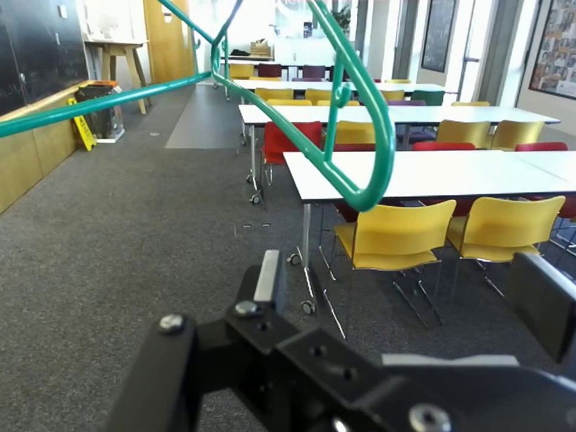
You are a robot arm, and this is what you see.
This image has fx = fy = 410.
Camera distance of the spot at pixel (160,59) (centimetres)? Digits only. 718
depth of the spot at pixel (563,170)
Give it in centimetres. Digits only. 230
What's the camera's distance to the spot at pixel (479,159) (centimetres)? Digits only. 245
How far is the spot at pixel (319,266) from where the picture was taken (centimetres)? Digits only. 273
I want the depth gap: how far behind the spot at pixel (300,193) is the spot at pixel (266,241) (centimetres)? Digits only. 113
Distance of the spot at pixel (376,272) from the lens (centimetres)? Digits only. 267
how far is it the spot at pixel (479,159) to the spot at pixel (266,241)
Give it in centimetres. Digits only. 154
